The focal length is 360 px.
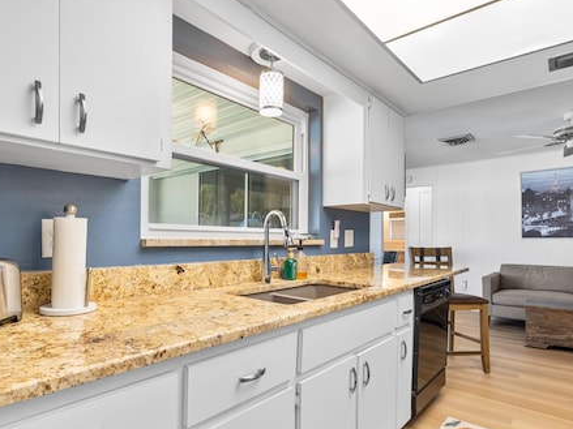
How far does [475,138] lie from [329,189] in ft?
10.4

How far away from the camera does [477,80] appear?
263cm

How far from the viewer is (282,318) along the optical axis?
1075 mm

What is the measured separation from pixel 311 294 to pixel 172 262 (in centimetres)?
81

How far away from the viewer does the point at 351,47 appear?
7.02 ft

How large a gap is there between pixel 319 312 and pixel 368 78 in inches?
72.6

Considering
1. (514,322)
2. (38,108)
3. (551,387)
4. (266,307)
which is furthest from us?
(514,322)

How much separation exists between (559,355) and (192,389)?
413 cm

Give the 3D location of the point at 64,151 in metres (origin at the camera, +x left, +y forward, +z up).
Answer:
(0.63, 1.02, 0.18)

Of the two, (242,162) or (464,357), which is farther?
(464,357)

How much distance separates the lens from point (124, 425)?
0.70 meters

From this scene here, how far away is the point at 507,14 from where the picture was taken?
1915mm

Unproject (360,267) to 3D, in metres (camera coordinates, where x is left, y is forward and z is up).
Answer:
(-0.59, 2.91, -0.44)

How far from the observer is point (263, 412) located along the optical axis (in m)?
1.02

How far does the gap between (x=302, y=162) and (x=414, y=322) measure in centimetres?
129

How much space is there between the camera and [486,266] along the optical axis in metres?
6.03

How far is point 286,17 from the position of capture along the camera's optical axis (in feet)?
6.08

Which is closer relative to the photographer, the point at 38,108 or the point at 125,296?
the point at 38,108

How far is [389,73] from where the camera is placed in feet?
8.06

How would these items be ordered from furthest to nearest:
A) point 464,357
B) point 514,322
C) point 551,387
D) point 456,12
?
point 514,322, point 464,357, point 551,387, point 456,12

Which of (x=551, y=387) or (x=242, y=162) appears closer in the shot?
(x=242, y=162)

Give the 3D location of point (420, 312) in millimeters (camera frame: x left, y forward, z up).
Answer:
(-765, 2076, -567)

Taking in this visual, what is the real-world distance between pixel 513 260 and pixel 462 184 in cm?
146
